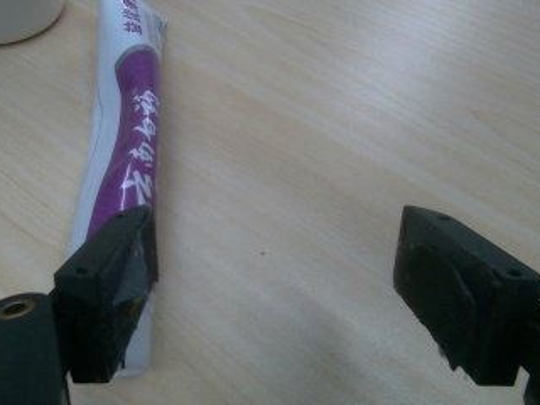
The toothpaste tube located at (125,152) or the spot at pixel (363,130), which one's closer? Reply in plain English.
The toothpaste tube located at (125,152) is closest.
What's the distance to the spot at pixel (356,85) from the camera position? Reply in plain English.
Roughly 20.4 cm from the viewpoint.
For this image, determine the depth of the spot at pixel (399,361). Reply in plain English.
13.4 cm.
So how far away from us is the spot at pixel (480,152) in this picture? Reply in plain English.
18.7 cm.
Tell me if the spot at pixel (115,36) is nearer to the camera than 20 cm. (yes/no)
Yes.
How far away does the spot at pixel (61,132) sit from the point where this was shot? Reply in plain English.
The depth is 16.9 cm.
